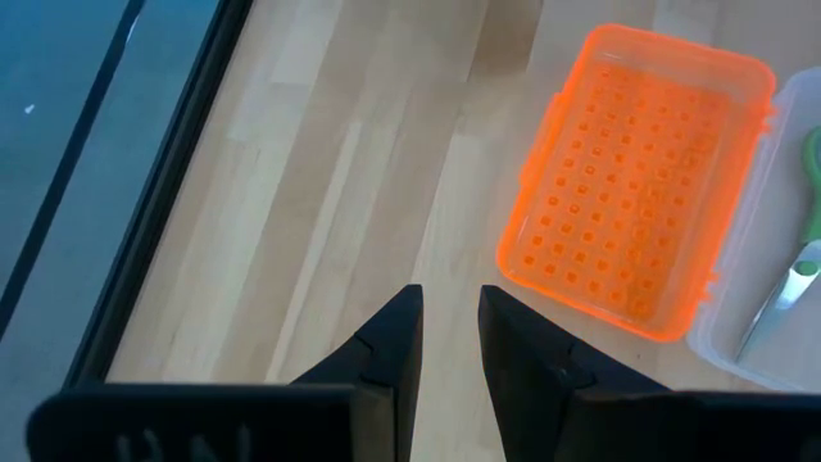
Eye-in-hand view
(1) If this photo were mirrored by mistake, on which side of the orange lid would the green-handled scissors appear, right or left?
Solution: Left.
(2) After mirroring the image top-to-bottom, is the orange lid on the left or right side?
Solution: Right.
(3) Were the green-handled scissors exchanged with an item placed at the very middle of the picture, in which direction, right or left, would the item be carried?
Solution: Right.
